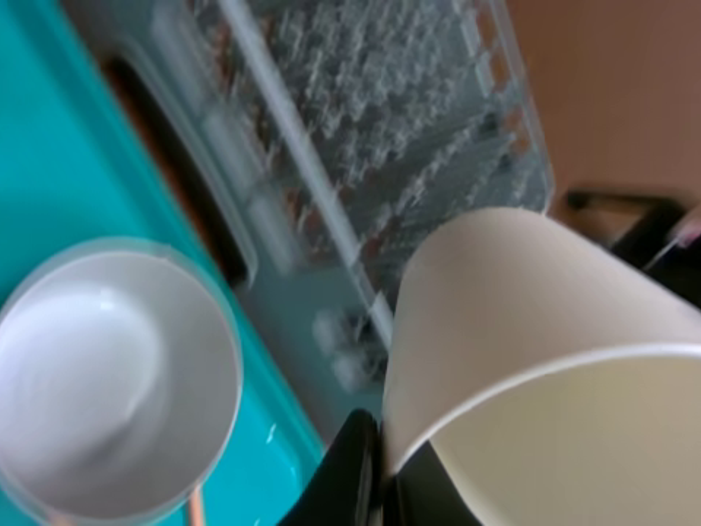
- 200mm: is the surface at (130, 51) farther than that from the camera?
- yes
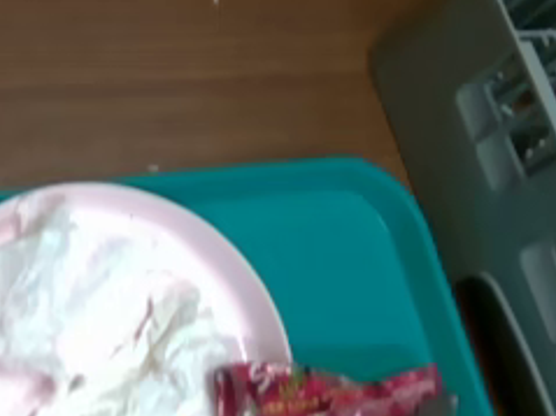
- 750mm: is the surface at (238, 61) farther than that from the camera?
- no
